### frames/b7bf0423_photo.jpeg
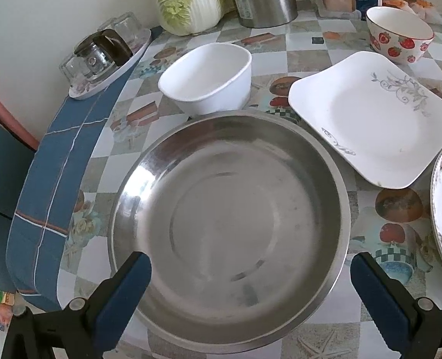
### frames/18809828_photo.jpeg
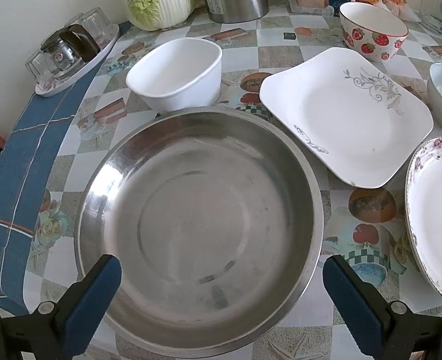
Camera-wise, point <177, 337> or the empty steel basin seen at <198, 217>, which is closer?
point <177, 337>

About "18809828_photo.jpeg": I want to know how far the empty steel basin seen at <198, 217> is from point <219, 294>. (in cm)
7.5 centimeters

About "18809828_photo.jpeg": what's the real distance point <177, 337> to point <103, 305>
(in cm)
11.2 centimeters

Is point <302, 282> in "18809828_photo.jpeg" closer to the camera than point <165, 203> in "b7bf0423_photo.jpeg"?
yes

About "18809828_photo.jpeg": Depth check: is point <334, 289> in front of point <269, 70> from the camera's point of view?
yes

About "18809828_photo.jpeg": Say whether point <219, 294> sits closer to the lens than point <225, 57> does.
yes

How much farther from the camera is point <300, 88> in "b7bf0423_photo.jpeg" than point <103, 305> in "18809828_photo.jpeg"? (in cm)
16.0 centimeters

